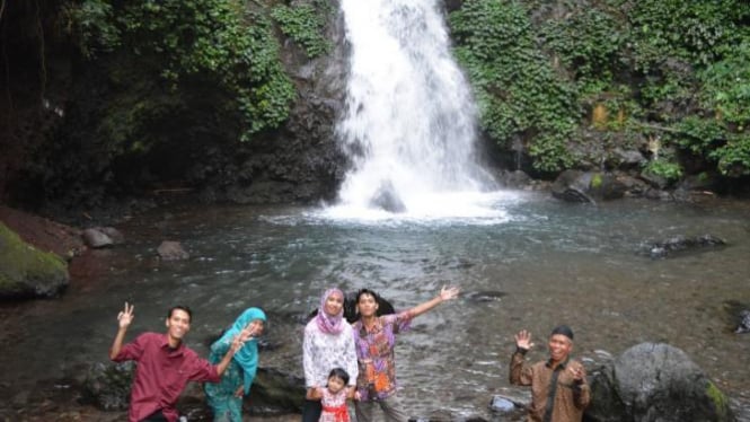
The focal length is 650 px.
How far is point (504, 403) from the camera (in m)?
6.49
